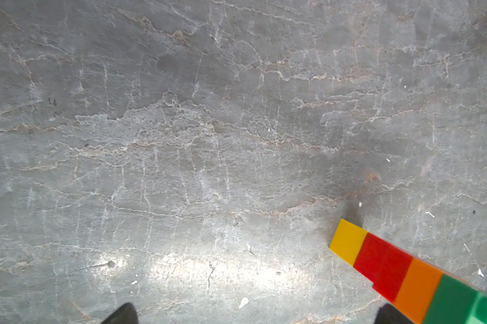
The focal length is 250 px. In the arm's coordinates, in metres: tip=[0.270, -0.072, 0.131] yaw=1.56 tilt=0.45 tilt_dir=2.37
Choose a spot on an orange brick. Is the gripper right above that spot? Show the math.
Orange brick: pixel (423, 276)
Where the gripper would land: (212, 214)
Offset right in the image ≈ 0.110 m
Offset up in the image ≈ -0.015 m
Image right, in the arm's axes = (cos(yaw), sin(yaw)) = (cos(1.56), sin(1.56)) = (0.011, 1.000)
Image up, in the arm's axes = (-sin(yaw), cos(yaw)) = (-1.000, 0.011)
Move = offset right × image right + offset up × image up = 0.110 × (0.011, 1.000) + (-0.015) × (-1.000, 0.011) = (0.016, 0.110) m
New position = tip + move = (0.270, -0.072) + (0.016, 0.110) = (0.286, 0.038) m
Distance to move = √(0.016² + 0.110²) = 0.111 m
Lined up (within 0.02 m)? 0.111 ≥ 0.02, so no
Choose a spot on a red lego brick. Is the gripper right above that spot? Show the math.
Red lego brick: pixel (382, 262)
Where the gripper would land: (212, 214)
Offset right in the image ≈ 0.113 m
Offset up in the image ≈ -0.024 m
Image right, in the arm's axes = (cos(yaw), sin(yaw)) = (cos(1.56), sin(1.56)) = (0.011, 1.000)
Image up, in the arm's axes = (-sin(yaw), cos(yaw)) = (-1.000, 0.011)
Move = offset right × image right + offset up × image up = 0.113 × (0.011, 1.000) + (-0.024) × (-1.000, 0.011) = (0.025, 0.113) m
New position = tip + move = (0.270, -0.072) + (0.025, 0.113) = (0.295, 0.041) m
Distance to move = √(0.025² + 0.113²) = 0.116 m
Lined up (within 0.02 m)? 0.116 ≥ 0.02, so no
